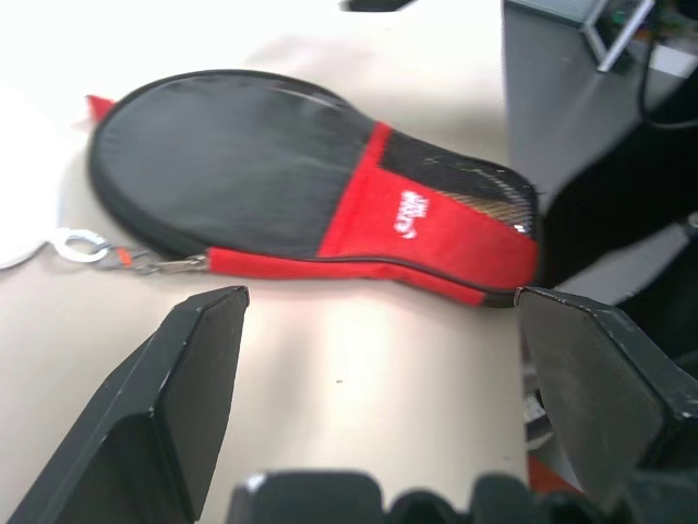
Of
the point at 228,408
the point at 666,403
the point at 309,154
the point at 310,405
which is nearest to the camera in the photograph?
the point at 666,403

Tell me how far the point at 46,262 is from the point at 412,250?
0.186 meters

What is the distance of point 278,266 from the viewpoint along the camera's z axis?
210 mm

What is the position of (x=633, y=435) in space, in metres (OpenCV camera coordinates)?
(0.043, 0.026, 0.064)

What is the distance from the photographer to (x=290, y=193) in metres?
0.247

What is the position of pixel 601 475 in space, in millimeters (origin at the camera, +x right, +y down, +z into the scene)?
(41, 35, 70)

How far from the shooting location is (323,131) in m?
0.290

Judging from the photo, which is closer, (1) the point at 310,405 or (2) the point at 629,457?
(2) the point at 629,457

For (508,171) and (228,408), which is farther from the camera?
(508,171)

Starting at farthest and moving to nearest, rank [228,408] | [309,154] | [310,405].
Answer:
[309,154]
[310,405]
[228,408]

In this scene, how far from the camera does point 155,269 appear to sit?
0.216 meters

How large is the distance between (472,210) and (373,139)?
8.4 cm

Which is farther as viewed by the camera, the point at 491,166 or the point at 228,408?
the point at 491,166

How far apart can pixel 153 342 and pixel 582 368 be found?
7.4cm

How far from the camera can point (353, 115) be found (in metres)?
0.303

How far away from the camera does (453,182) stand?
0.268m

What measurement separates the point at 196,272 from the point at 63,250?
0.225ft

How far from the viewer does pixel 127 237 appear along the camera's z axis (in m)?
0.226

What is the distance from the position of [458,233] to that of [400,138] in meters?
0.090

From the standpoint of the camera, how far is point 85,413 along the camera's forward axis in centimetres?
5.8

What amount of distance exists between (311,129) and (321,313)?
136 mm

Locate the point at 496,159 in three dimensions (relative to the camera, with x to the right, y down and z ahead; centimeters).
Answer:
(11.5, -8.3, 33.4)

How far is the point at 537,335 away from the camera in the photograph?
0.095m
